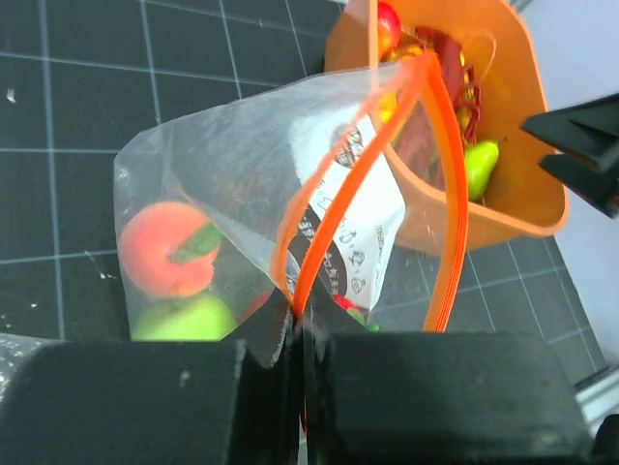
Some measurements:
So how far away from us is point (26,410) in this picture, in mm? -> 31
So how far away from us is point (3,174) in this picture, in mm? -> 340
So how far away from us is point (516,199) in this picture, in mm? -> 498
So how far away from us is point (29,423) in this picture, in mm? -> 30
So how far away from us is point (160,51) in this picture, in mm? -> 456
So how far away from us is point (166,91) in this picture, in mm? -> 442
